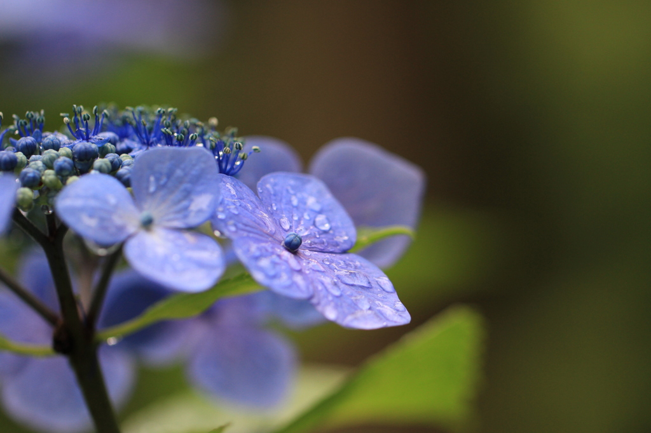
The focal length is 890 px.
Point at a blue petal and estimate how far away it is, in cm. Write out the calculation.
Location: (372, 190)
Opposite edges: (335, 140), (409, 243)
Apparent span = sqrt((409 - 335)^2 + (243 - 140)^2) = 127 px
True span: about 2.3 cm
Distance = focal length * true span / apparent span = 890 * 2.3 / 127 = 16.1 cm
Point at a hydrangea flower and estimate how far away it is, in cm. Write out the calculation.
Location: (306, 248)
Opposite edges: (220, 176), (398, 324)
Apparent span = sqrt((398 - 220)^2 + (324 - 176)^2) = 231 px
True span: about 3.2 cm
Distance = focal length * true span / apparent span = 890 * 3.2 / 231 = 12.3 cm
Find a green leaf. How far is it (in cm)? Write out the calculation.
Location: (411, 379)
Opposite edges: (276, 432), (482, 344)
Apparent span = sqrt((482 - 276)^2 + (432 - 344)^2) = 224 px
True span: about 4.5 cm
Distance = focal length * true span / apparent span = 890 * 4.5 / 224 = 17.9 cm
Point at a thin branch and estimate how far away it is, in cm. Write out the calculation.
Location: (102, 289)
Opposite edges: (87, 329), (120, 246)
Apparent span = sqrt((120 - 87)^2 + (329 - 246)^2) = 89 px
True span: about 1.4 cm
Distance = focal length * true span / apparent span = 890 * 1.4 / 89 = 14.0 cm
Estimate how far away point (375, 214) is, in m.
0.166
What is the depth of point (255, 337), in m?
0.189
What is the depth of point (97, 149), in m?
0.128
